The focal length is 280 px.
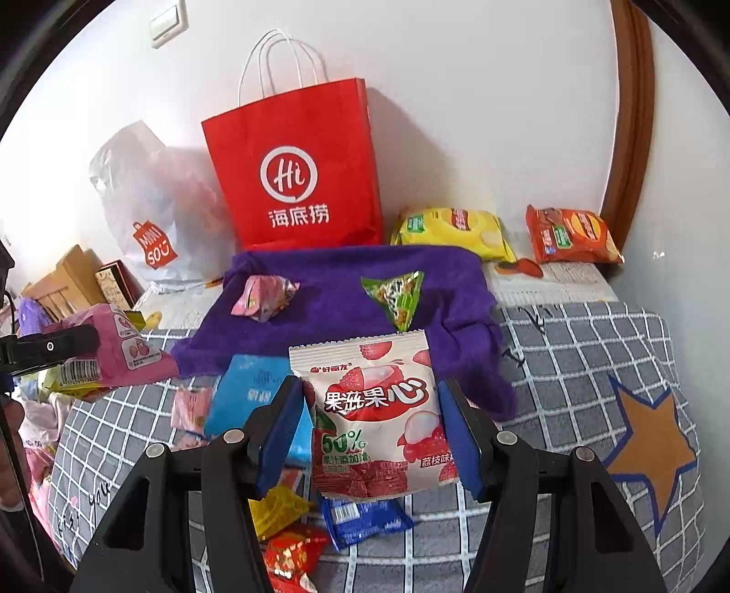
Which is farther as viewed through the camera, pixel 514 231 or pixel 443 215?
pixel 514 231

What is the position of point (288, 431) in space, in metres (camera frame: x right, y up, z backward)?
(-0.030, -0.044, -0.092)

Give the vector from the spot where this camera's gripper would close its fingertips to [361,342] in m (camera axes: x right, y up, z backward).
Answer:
(-0.005, 0.022, 0.000)

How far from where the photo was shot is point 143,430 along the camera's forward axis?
0.779 ft

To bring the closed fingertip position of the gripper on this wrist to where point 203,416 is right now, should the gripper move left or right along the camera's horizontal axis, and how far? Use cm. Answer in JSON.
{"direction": "left", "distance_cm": 16.8}

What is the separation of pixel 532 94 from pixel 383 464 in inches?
20.22

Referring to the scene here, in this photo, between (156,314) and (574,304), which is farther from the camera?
(156,314)

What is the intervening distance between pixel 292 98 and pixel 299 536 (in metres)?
0.442

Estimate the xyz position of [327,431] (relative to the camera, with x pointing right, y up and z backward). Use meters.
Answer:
(-0.017, -0.047, -0.102)

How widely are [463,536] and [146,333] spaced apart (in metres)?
0.488

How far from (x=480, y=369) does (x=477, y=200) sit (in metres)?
0.341

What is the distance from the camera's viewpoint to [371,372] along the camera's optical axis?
0.117 m

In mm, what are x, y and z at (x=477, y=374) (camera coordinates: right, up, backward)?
(92, -55, -228)

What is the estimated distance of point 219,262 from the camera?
1.424ft

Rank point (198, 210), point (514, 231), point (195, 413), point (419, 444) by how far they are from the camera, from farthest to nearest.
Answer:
point (514, 231) → point (198, 210) → point (195, 413) → point (419, 444)

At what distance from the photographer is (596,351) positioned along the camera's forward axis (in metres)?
0.252

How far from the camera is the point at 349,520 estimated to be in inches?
6.60

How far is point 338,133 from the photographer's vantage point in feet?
0.961

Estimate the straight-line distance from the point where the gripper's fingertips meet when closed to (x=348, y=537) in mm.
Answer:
137

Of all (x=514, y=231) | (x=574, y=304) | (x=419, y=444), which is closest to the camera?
(x=419, y=444)

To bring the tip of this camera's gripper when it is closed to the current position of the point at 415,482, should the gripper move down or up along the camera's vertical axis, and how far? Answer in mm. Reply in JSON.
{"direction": "down", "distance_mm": 33}

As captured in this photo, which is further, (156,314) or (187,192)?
(156,314)

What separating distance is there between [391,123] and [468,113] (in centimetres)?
12.4

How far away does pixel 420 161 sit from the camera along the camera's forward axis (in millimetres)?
410

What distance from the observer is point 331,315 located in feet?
1.132

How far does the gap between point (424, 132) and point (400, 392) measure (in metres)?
0.417

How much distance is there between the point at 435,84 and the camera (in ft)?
1.024
